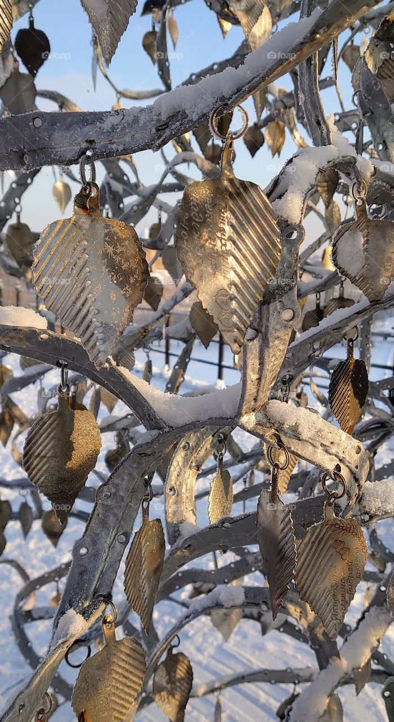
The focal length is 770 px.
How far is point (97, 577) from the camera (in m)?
0.499
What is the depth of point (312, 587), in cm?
46.4
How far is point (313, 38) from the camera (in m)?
0.342
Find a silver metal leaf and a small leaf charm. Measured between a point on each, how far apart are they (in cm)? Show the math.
Silver metal leaf: pixel (275, 546), depth ≈ 44.9 cm
Small leaf charm: pixel (229, 247), depth ≈ 34.6 cm
Difference in the image plane ≈ 16.3 cm
Depth difference = 44.9 - 34.6 = 10.3 cm
Straight-line distance = √(difference in the image plane² + depth difference²) = √(16.3² + 10.3²) = 19.3 cm
